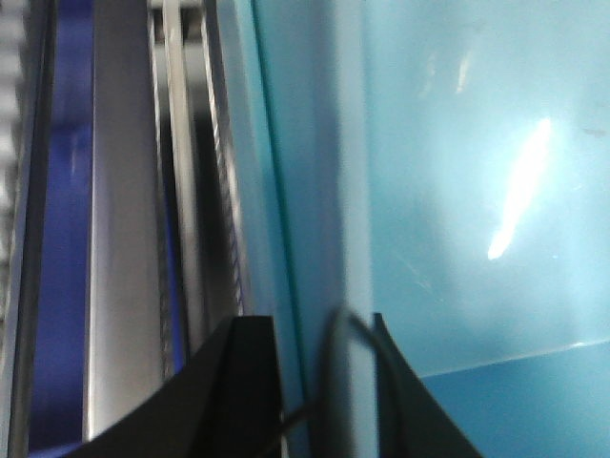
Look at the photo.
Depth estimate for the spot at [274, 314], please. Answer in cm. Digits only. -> 8.5
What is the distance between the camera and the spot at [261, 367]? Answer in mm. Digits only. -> 88
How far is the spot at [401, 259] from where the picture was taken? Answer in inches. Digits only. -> 8.2
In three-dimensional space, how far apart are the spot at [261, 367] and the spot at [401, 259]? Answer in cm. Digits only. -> 13.1
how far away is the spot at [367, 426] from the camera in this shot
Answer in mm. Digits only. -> 89
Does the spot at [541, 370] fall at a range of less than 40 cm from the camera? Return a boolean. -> True
